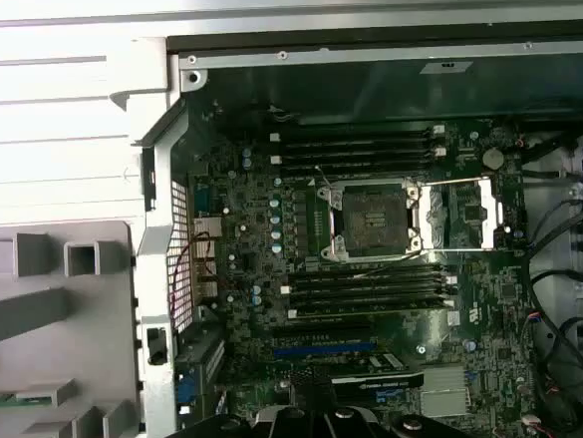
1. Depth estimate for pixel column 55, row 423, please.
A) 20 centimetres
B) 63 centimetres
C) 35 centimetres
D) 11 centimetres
C
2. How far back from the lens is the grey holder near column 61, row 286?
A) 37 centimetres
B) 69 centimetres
A
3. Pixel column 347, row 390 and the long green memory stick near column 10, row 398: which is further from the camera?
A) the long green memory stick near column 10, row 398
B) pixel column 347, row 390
A
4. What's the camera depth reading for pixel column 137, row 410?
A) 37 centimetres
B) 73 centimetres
A
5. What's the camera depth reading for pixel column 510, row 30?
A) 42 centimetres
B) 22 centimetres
B
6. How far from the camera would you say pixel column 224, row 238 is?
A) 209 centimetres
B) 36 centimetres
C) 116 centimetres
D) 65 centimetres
B
